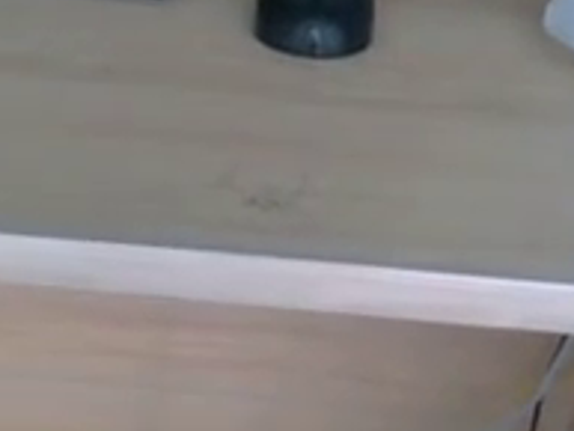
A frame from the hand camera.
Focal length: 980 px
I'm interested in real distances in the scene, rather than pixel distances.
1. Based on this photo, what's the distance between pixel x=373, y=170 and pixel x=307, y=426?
~68.1 cm.
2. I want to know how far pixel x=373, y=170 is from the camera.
~33.4 cm.
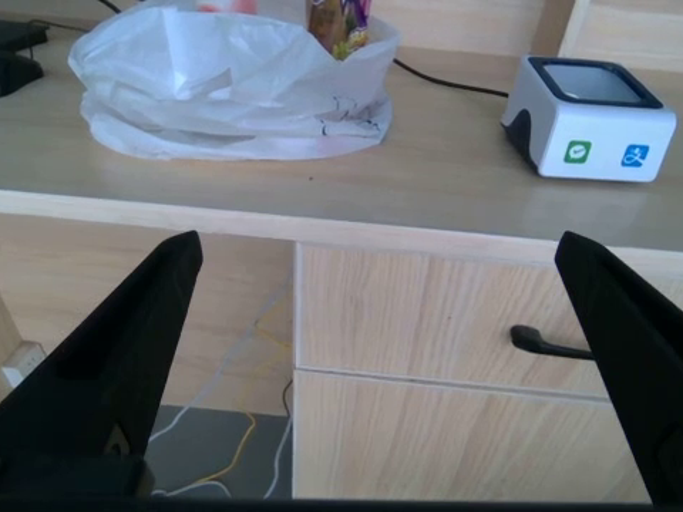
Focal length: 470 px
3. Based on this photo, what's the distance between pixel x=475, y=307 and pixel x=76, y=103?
~40.4 cm.
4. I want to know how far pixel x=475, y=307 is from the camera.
~33.4 cm.
